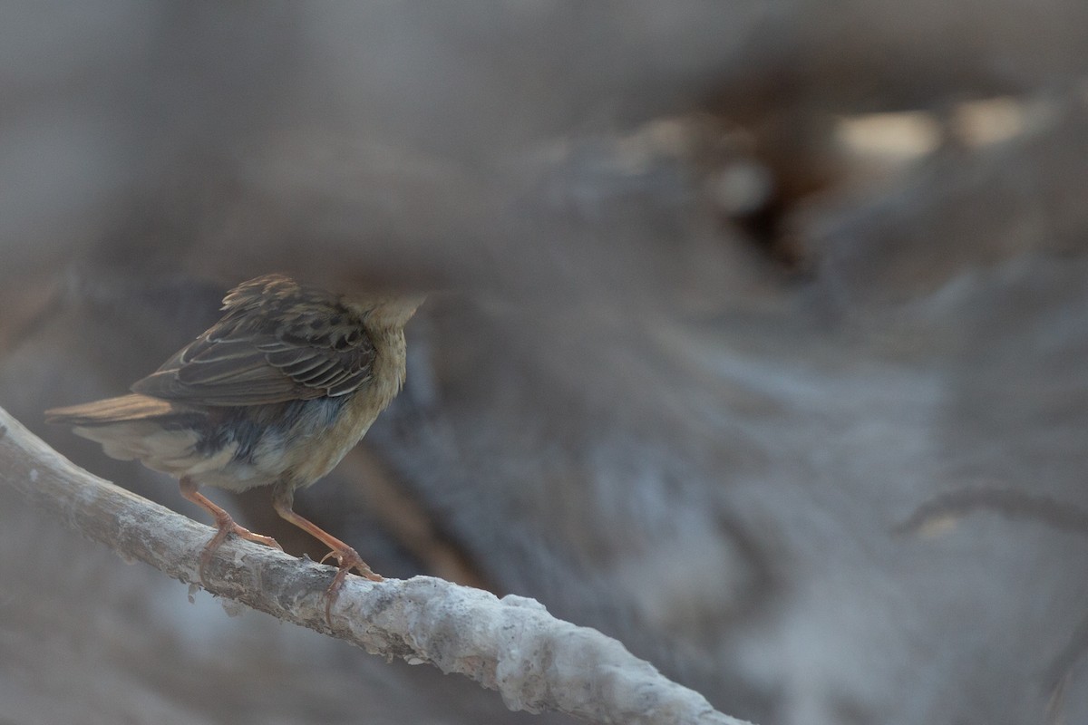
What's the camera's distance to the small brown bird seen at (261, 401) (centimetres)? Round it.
38 centimetres
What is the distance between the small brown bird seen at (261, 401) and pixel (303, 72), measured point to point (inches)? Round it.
4 inches
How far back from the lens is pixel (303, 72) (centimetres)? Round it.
33 centimetres
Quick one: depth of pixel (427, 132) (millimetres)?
380 millimetres
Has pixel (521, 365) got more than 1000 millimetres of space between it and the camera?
nope
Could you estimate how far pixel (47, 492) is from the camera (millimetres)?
356 millimetres
